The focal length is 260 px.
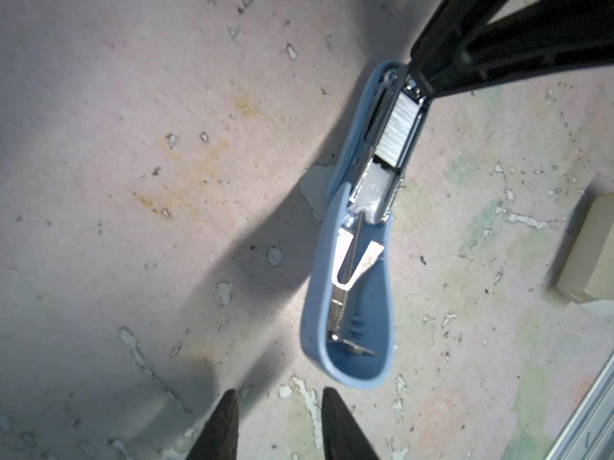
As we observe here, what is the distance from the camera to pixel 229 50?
0.091 meters

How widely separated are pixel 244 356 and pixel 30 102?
4.14 inches

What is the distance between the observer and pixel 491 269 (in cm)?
15.1

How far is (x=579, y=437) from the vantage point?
0.680ft

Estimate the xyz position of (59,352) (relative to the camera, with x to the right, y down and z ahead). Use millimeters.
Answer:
(-84, 39, 76)

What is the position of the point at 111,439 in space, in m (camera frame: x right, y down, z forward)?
(-0.073, 0.073, 0.084)

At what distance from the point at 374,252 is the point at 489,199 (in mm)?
82

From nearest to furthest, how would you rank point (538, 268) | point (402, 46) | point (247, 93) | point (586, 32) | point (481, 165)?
point (586, 32) < point (247, 93) < point (402, 46) < point (481, 165) < point (538, 268)

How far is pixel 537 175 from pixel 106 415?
228mm

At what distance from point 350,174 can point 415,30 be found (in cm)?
6.5

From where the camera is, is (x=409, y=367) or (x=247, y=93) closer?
(x=247, y=93)

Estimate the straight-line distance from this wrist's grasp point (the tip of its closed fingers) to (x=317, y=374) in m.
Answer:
0.030

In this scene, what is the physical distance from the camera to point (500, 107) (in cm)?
14.1

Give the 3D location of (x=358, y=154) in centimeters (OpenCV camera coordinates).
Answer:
(1.9, -2.6, 10.5)

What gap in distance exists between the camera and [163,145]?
85 millimetres

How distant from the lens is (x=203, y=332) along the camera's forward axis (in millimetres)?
94

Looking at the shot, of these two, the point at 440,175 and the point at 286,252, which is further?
the point at 440,175

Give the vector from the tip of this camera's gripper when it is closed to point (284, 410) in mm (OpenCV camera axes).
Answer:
(1, 18, 21)

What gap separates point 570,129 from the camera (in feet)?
0.534

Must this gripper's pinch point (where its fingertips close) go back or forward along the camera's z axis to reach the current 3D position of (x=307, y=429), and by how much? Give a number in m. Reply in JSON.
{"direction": "forward", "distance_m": 0.026}

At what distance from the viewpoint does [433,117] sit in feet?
0.415

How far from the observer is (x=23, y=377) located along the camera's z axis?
0.072m

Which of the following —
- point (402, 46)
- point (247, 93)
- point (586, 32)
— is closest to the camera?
point (586, 32)

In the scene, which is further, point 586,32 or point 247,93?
point 247,93

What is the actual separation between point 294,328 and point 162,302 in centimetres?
5.4

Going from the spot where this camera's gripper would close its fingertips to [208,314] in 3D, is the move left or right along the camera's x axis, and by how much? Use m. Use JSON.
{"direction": "left", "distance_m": 0.027}

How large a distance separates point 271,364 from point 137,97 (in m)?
0.104
